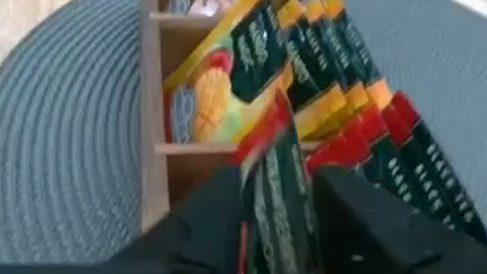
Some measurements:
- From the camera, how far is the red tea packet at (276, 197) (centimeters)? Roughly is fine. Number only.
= 10
